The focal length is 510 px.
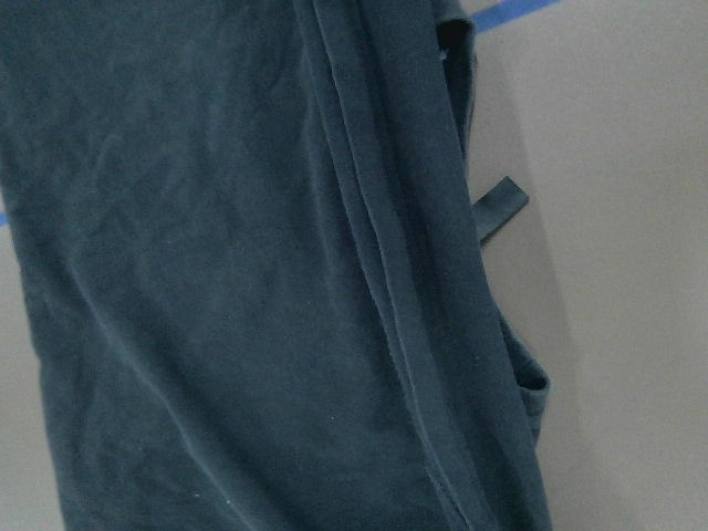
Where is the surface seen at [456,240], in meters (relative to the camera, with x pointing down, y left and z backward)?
(-0.011, -0.048, -0.242)

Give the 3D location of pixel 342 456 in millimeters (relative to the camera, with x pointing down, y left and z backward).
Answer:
(112, 8, -297)

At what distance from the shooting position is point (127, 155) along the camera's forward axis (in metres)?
0.328

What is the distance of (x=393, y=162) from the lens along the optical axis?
25.2 cm

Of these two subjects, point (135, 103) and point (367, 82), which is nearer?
point (367, 82)

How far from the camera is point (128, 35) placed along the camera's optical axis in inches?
12.55

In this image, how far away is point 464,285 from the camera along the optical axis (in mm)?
243

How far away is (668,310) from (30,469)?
46.2cm

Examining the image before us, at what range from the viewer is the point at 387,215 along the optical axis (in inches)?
9.83

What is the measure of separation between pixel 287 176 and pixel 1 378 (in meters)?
0.306

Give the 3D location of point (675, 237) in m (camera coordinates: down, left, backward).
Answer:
(-0.012, -0.143, -0.228)

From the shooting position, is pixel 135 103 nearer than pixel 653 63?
No

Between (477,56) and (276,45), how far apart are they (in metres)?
0.111

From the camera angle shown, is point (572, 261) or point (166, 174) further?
point (166, 174)

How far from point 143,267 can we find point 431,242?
197 mm

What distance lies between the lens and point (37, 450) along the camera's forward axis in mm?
402

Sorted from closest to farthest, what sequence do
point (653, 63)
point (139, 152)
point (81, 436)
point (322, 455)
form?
point (653, 63) → point (322, 455) → point (139, 152) → point (81, 436)

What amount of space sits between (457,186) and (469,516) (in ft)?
0.521

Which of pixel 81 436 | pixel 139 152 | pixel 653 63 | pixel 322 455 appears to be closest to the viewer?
pixel 653 63

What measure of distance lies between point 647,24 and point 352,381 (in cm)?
22.5

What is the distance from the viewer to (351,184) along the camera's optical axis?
251 millimetres

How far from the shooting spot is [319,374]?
29.9 cm

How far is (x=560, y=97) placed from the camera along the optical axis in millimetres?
239
